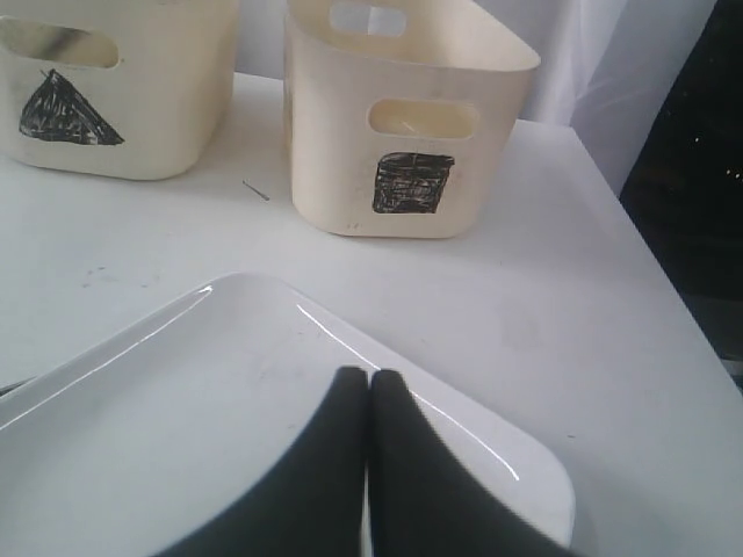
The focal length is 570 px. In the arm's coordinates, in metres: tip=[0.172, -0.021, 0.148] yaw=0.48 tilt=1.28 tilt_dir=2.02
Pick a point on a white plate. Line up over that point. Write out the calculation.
White plate: pixel (209, 383)
Where the gripper would land: below the picture
Gap right in the picture ≈ -0.067 m
Gap up in the picture ≈ 0.123 m
Picture right, in the arm's axes = (cos(yaw), sin(yaw)) = (cos(0.48), sin(0.48)) = (0.887, 0.462)
Picture up, in the arm's axes = (-sin(yaw), cos(yaw)) = (-0.462, 0.887)
Move = gap right · picture right + gap up · picture up = -0.067 · (0.887, 0.462) + 0.123 · (-0.462, 0.887) = (-0.116, 0.078) m
Target = tip + move = (0.172, -0.021) + (-0.116, 0.078) = (0.056, 0.057) m
Distance to move = √((-0.116)² + 0.078²) = 0.140 m
Lined up already (within 0.02 m)? 0.140 ≥ 0.02, so no
